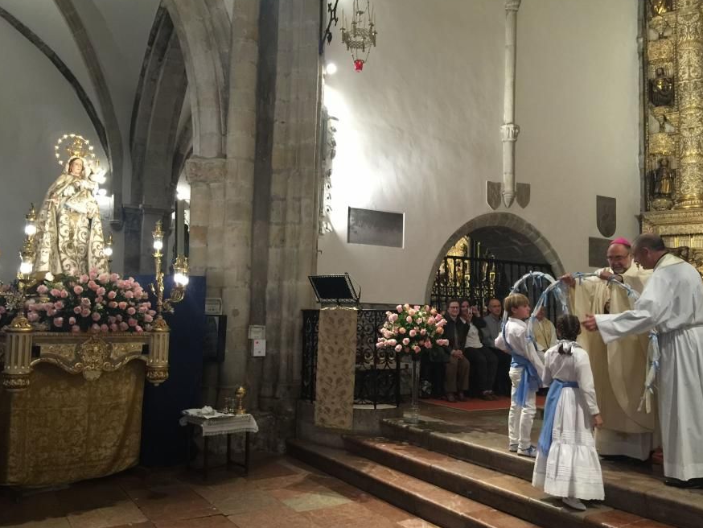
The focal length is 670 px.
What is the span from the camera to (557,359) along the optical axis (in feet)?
15.3

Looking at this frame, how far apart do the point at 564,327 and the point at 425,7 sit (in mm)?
7705

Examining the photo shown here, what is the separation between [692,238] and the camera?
1246cm

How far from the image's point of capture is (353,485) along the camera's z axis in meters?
6.67

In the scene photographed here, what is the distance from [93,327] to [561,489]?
14.0 feet

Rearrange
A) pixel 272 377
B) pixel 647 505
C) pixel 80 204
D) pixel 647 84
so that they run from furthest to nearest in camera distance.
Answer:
pixel 647 84, pixel 272 377, pixel 80 204, pixel 647 505

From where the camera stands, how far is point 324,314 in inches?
305

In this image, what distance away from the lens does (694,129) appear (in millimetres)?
12763

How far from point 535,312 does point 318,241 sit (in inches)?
168

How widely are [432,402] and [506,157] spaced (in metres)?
4.70

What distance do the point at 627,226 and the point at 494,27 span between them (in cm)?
471

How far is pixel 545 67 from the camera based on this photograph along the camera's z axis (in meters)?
12.2

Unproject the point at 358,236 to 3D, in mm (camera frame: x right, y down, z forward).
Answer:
(100, -404, 9746)

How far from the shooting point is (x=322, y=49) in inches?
368

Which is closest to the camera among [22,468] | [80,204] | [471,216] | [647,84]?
[22,468]

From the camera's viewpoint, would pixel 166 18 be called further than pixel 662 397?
Yes

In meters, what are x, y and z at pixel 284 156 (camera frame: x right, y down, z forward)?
(-0.87, -1.40, 8.72)

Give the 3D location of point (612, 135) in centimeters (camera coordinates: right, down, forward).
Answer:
(512, -252, 1309)

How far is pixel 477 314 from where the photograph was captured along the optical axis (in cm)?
1010

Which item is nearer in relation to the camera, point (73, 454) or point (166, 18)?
point (73, 454)

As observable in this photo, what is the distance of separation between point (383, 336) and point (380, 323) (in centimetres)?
118

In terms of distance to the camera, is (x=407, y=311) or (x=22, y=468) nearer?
(x=22, y=468)

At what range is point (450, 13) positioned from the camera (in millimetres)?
11202
